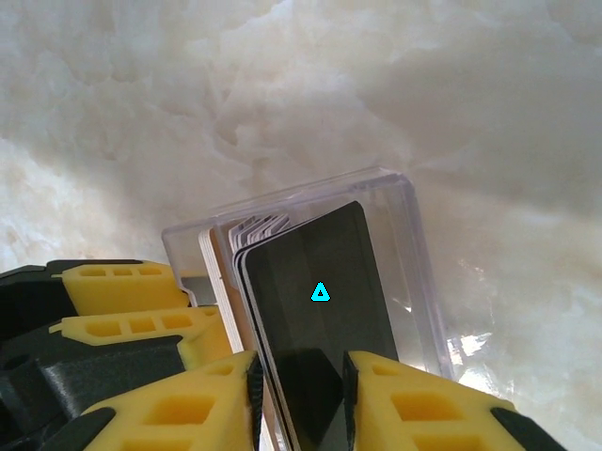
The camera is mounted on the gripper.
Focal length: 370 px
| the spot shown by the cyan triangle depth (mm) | 103 |
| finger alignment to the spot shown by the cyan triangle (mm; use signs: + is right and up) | (+5, +12) |
